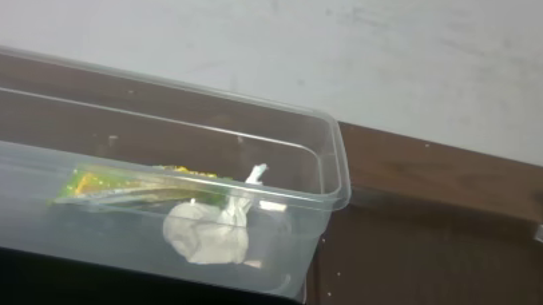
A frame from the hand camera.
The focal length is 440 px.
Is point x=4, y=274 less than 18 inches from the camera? yes
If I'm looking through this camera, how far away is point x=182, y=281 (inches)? 10.4 inches
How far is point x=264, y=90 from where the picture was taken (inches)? 24.3 inches
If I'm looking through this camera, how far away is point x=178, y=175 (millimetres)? 247 millimetres
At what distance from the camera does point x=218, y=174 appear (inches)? 15.4 inches
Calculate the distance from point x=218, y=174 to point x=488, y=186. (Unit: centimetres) 35.7 centimetres
